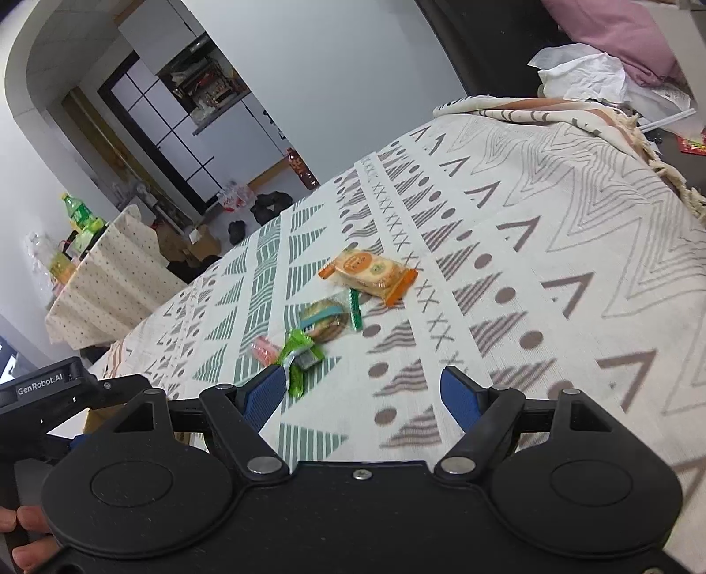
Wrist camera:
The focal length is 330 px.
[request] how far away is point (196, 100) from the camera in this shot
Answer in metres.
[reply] Point (196, 100) sits about 2.33 m away.
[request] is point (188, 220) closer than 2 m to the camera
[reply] nope
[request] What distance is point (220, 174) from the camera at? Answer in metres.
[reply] It's roughly 2.88 m from the lens.
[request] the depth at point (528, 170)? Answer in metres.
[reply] 0.29 m or so.
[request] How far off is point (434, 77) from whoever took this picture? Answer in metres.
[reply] Close to 1.24 m.
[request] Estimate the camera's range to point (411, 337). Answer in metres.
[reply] 0.27 m, roughly.
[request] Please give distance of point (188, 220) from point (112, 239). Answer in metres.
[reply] Somewhere around 2.45 m.
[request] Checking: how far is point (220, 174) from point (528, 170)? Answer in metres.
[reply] 3.19 m
